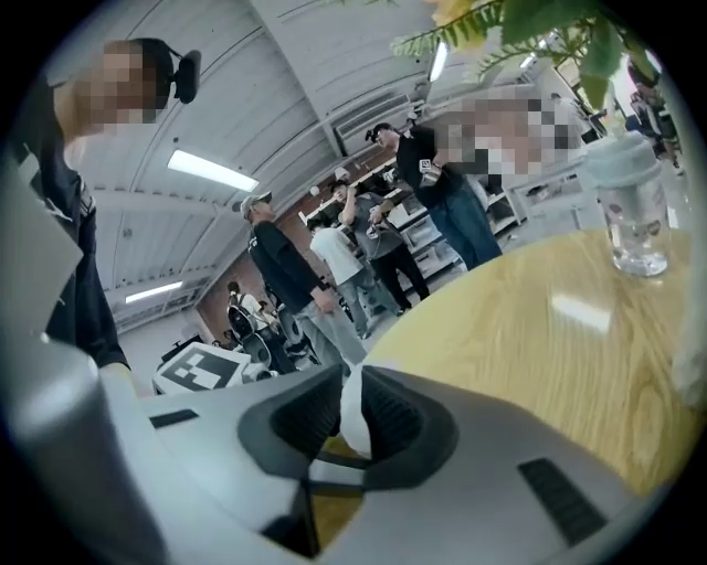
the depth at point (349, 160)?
2.62 meters

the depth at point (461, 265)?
2.16 meters

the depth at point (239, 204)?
1.95 meters

